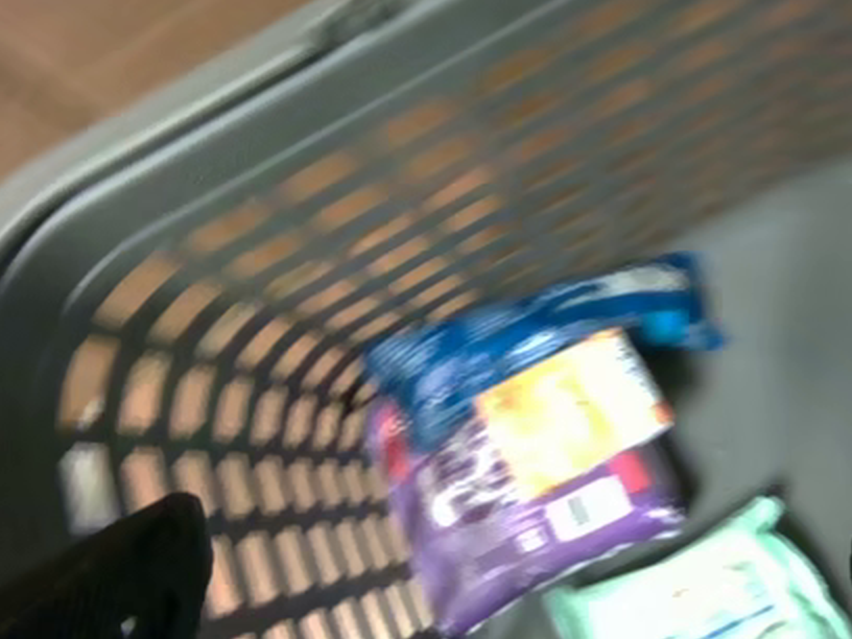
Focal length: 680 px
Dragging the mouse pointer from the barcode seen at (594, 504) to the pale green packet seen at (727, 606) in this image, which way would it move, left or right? right
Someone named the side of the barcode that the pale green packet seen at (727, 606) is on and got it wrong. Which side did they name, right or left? left
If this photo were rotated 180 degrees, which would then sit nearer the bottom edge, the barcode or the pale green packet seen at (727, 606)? the barcode
